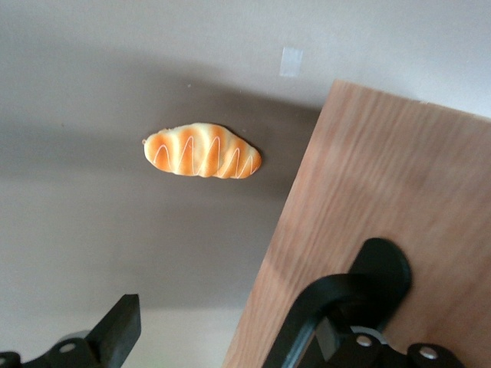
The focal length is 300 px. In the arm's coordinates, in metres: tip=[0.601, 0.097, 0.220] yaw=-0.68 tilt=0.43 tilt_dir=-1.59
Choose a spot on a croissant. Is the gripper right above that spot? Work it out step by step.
Croissant: at (205, 149)
Where the gripper would land: (188, 156)
Gap right in the image ≈ 0.019 m
Gap up in the image ≈ 0.007 m
Image right, in the arm's axes = (cos(yaw), sin(yaw)) = (cos(-0.68), sin(-0.68)) = (0.778, -0.629)
Image up, in the arm's axes = (-sin(yaw), cos(yaw)) = (0.629, 0.778)
Move = gap right × image right + gap up × image up = 0.019 × (0.778, -0.629) + 0.007 × (0.629, 0.778) = (0.019, -0.007) m
New position = tip + move = (0.601, 0.097) + (0.019, -0.007) = (0.620, 0.090) m
Length of the move = √(0.019² + (-0.007)²) = 0.02025 m
Lined up (within 0.02 m)? 0.02025 ≥ 0.02, so no
